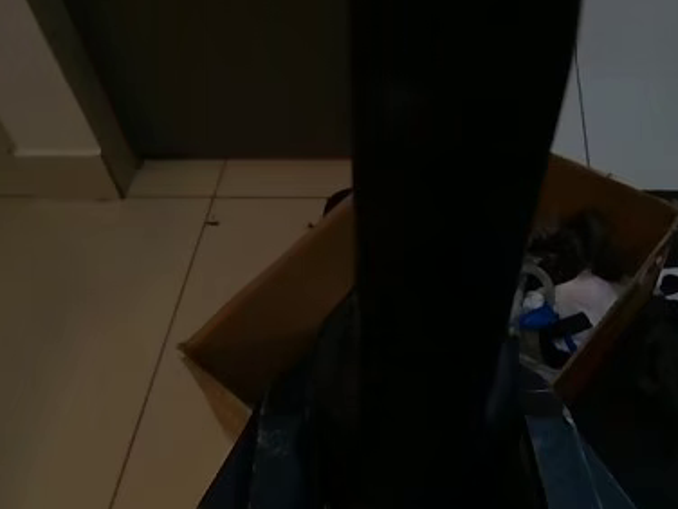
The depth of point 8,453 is 0.803 meters.
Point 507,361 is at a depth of 0.071 meters.
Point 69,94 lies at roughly 0.898 meters from the camera.
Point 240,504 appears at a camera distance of 0.071 meters.
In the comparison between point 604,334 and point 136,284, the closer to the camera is point 604,334.
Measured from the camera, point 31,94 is 0.909 meters away.
